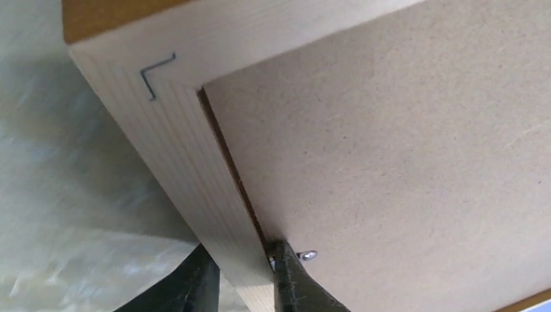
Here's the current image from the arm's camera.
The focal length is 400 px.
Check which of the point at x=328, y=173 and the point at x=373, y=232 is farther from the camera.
The point at x=373, y=232.
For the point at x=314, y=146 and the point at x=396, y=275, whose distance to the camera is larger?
The point at x=396, y=275.
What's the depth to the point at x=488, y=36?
Around 104 millimetres.
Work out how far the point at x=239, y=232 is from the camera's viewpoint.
Around 123 millimetres.
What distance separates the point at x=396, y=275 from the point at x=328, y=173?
Around 115 millimetres.
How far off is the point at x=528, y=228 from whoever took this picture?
Around 224 millimetres.
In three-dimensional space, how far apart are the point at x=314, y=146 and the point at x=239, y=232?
Around 36 millimetres.
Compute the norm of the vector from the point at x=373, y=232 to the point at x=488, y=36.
Around 88 millimetres.
